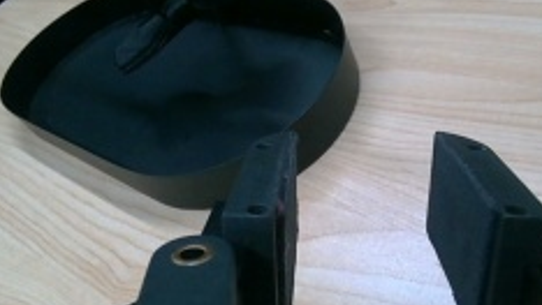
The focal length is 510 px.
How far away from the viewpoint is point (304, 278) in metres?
0.22

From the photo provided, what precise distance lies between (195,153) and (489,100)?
0.17m

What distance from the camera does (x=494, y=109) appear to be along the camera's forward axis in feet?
0.77

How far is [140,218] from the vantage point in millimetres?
284

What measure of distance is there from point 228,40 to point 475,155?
0.30 metres

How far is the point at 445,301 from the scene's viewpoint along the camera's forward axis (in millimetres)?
186

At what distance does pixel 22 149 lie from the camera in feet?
1.26

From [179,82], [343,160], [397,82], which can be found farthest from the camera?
[179,82]

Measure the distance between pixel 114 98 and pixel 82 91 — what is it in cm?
4.2

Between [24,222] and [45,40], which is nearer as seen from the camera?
[24,222]

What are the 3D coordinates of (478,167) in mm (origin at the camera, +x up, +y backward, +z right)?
(-3, -83, 36)

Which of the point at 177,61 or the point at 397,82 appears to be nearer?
the point at 397,82

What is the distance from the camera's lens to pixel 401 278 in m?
0.20

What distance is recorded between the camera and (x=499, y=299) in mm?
74

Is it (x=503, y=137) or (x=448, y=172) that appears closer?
(x=448, y=172)

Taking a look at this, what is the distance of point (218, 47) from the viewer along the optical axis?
368mm

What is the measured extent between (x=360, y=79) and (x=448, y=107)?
2.28 inches

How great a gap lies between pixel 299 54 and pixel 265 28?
47 mm

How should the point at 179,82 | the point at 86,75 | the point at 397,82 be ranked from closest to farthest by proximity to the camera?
the point at 397,82 → the point at 179,82 → the point at 86,75

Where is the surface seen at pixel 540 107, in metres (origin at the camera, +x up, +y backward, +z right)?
(0.021, -0.226, 0.128)

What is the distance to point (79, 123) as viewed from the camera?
37.2cm

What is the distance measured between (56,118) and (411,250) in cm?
29.1

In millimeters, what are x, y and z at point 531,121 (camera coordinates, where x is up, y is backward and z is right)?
(15, -223, 121)
